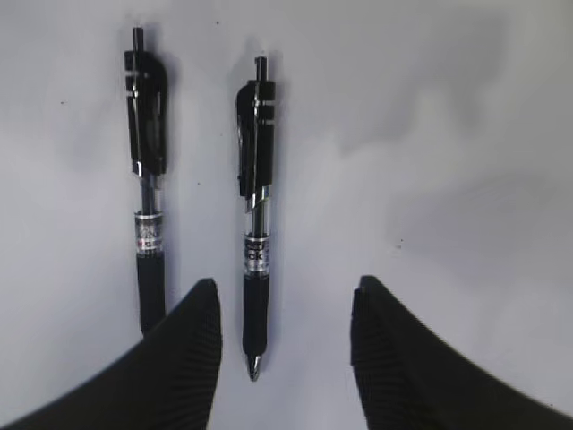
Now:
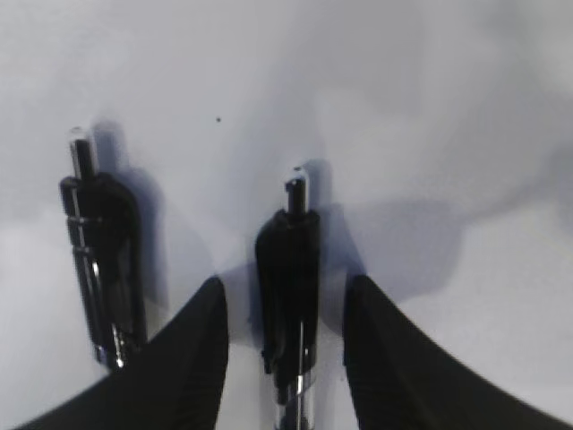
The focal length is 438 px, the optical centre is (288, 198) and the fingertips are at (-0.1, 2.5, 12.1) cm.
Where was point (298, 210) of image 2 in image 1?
[262, 76]
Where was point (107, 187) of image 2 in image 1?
[151, 56]
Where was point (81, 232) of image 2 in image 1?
[134, 81]
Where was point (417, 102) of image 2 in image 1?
out of view
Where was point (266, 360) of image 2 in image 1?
[241, 183]
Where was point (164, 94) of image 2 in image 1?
out of view
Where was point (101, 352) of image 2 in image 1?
[139, 166]
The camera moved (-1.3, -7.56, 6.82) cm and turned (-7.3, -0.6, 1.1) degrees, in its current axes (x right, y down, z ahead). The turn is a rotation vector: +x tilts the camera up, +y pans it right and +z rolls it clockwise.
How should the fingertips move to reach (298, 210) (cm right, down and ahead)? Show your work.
Match in image 1: (262, 76)
Lens distortion: small
Without the rotation = (262, 76) rotated by (7.3, 0.6, -1.1) degrees = (263, 14)
Shift in y = 14 − 210 = -196 px
Pixels from centre = 14 − 198 = -184 px
Depth = (focal length × move down − pixels from centre × move ahead) ÷ shift = (438 × (-7.56) − (-184) × 6.82) ÷ (-196) = (-3311.28 − (-1254.88)) ÷ (-196) = -2056.4 ÷ (-196) = 10.5 cm
Right of the camera = (x − centre x) × depth ÷ focal length = (298 − 288) × 10.5 ÷ 438 = 0.2 cm
Down from the camera = (y − centre y) × depth ÷ focal length = (210 − 198) × 10.5 ÷ 438 = 0.3 cm
From the fingertips = (right, down, depth) − fingertips = (0.2, 0.3, 10.5) − (-0.1, 2.5, 12.1) = (0.3, -2.2, -1.6) cm
If I closed now, would that point be between the fingertips? no
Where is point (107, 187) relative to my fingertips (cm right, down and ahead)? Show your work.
Match in image 1: (151, 56)
Lens distortion: small
Without the rotation = (151, 56) rotated by (7.3, 0.6, -1.1) degrees = (146, -5)
Shift in y = -5 − 187 = -192 px
Pixels from centre = -5 − 198 = -203 px
Depth = (focal length × move down − pixels from centre × move ahead) ÷ shift = (438 × (-7.56) − (-203) × 6.82) ÷ (-192) = (-3311.28 − (-1384.46)) ÷ (-192) = -1926.82 ÷ (-192) = 10.0 cm
Right of the camera = (x − centre x) × depth ÷ focal length = (107 − 288) × 10.0 ÷ 438 = -4.1 cm
Down from the camera = (y − centre y) × depth ÷ focal length = (187 − 198) × 10.0 ÷ 438 = -0.3 cm
From the fingertips = (right, down, depth) − fingertips = (-4.1, -0.3, 10.0) − (-0.1, 2.5, 12.1) = (-4.0, -2.8, -2.1) cm
If I closed now, would that point be between the fingertips? no
